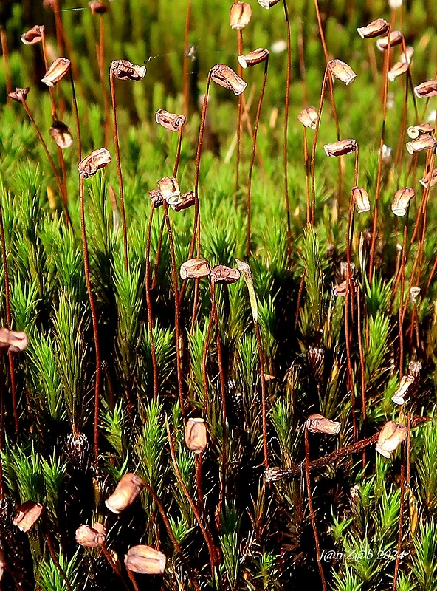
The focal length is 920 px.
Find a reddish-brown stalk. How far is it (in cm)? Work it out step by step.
Position in the image: (92, 317)
Endpoints: (81, 175), (97, 465)
Apparent size = sqrt((97 - 81)**2 + (465 - 175)**2) = 290 px
Real size ~ 3.7 cm
Distance = focal length * real size / apparent size = 920 * 3.7 / 290 = 11.7 cm
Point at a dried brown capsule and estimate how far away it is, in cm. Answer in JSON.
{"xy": [125, 493], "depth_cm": 10.3}
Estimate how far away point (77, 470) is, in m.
0.123
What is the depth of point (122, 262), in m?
0.128
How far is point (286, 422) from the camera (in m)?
0.121
